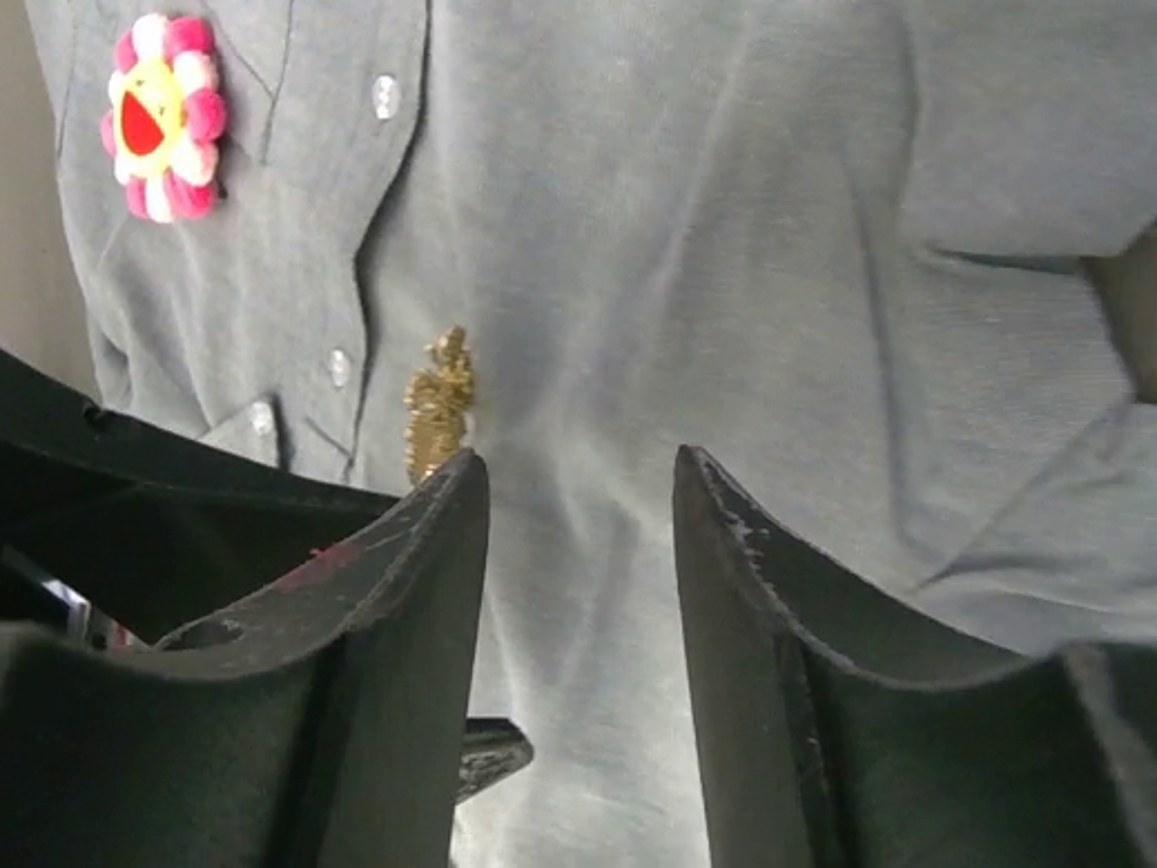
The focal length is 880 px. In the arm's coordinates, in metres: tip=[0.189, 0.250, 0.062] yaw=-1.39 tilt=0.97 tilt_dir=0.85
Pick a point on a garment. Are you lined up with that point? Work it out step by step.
Garment: at (743, 108)
Going straight down, the gripper lands at: (726, 410)
Offset right in the image ≈ 0.003 m
Offset up in the image ≈ 0.060 m
Image right, in the arm's axes = (cos(yaw), sin(yaw)) = (cos(-1.39), sin(-1.39)) = (0.180, -0.984)
Image up, in the arm's axes = (-sin(yaw), cos(yaw)) = (0.984, 0.180)
Move = offset right × image right + offset up × image up = 0.003 × (0.180, -0.984) + 0.060 × (0.984, 0.180) = (0.060, 0.008) m
Goal = tip + move = (0.189, 0.250) + (0.060, 0.008) = (0.249, 0.258) m
Distance to move = √(0.060² + 0.008²) = 0.061 m
Lined up (within 0.02 m)? 0.061 ≥ 0.02, so no
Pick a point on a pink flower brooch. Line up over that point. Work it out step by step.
Pink flower brooch: at (163, 126)
Going straight down, the gripper lands at: (726, 410)
Offset right in the image ≈ -0.215 m
Offset up in the image ≈ 0.066 m
Image right, in the arm's axes = (cos(yaw), sin(yaw)) = (cos(-1.39), sin(-1.39)) = (0.180, -0.984)
Image up, in the arm's axes = (-sin(yaw), cos(yaw)) = (0.984, 0.180)
Move = offset right × image right + offset up × image up = -0.215 × (0.180, -0.984) + 0.066 × (0.984, 0.180) = (0.026, 0.223) m
Goal = tip + move = (0.189, 0.250) + (0.026, 0.223) = (0.215, 0.473) m
Distance to move = √(0.026² + 0.223²) = 0.225 m
Lined up to begin with (within 0.02 m)? 0.225 ≥ 0.02, so no
